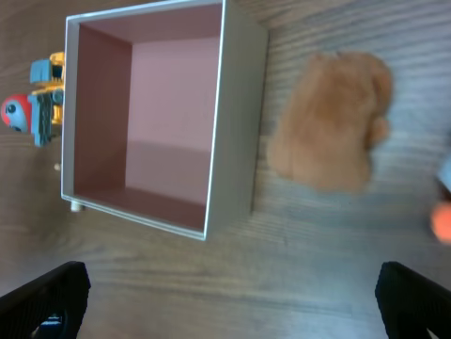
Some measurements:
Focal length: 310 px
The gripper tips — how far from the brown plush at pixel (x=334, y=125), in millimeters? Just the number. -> 145
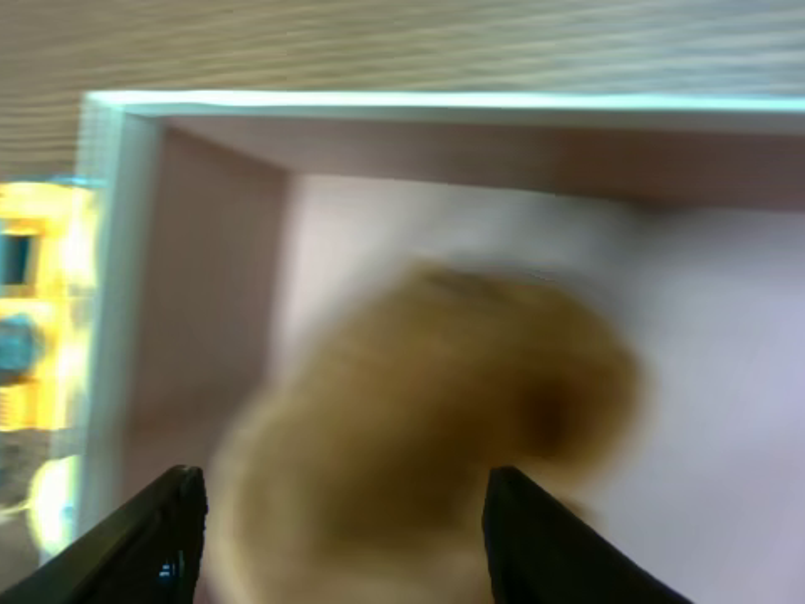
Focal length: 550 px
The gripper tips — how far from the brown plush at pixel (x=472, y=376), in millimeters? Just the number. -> 93
